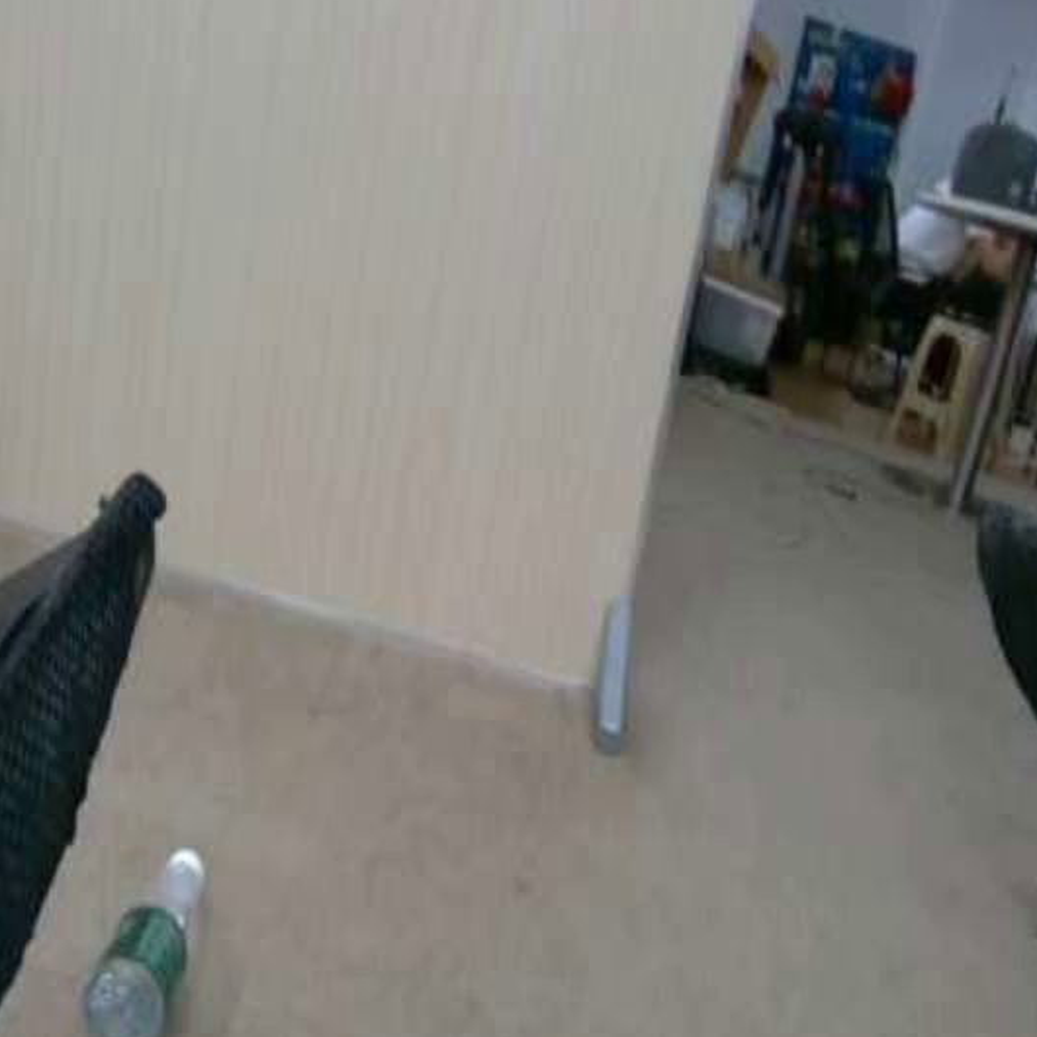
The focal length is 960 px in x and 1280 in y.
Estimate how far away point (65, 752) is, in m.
0.098
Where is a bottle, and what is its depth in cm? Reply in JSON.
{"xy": [134, 985], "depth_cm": 65.9}
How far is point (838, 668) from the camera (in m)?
1.668
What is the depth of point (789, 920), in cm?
101.7
